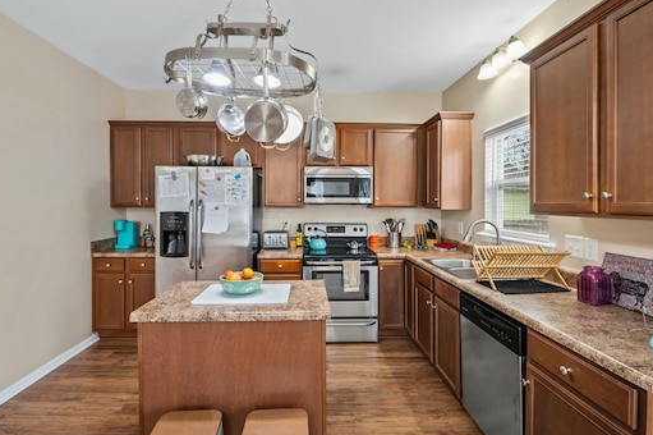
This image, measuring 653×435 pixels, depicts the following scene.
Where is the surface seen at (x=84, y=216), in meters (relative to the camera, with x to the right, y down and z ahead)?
(-2.38, -0.01, 3.44)

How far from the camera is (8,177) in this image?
8.32ft

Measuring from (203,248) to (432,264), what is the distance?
213 centimetres

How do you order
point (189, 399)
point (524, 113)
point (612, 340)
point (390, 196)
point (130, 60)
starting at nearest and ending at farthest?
point (612, 340) < point (189, 399) < point (524, 113) < point (130, 60) < point (390, 196)

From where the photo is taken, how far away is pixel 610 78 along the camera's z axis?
1.55 m

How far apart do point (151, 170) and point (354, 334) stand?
9.15ft

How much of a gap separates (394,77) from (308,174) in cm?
137

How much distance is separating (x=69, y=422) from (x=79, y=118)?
259cm

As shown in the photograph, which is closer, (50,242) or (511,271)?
(511,271)

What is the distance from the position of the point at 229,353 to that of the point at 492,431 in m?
1.49

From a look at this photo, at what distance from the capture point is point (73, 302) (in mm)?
3298

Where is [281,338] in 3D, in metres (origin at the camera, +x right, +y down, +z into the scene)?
(-0.21, 0.57, 1.71)

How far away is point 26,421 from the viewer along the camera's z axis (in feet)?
7.60

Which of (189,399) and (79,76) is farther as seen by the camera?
(79,76)

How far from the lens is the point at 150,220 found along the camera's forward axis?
4.15 m

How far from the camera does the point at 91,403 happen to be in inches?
99.6

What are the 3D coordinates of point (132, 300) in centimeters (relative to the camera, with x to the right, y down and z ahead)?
(-198, 84, 361)

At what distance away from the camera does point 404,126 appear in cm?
403

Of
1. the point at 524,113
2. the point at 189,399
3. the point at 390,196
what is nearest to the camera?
the point at 189,399

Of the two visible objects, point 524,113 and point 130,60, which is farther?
point 130,60

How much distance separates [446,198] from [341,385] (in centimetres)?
201

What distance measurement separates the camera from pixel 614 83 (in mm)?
1535

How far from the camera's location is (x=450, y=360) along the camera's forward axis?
8.59 ft
